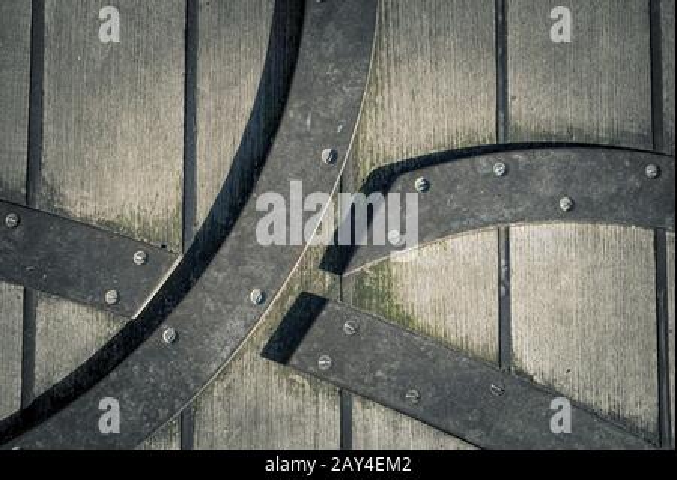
**Let me check the distance from point column 443, row 5 to the metal strap at pixel column 432, row 381. In cm, please.**
34.9cm

**what depth is the metal strap at pixel column 432, row 381 at
In cm, please.**
115.4cm

**dist point column 324, row 154 to point column 23, row 14 in cm?**
31.1cm

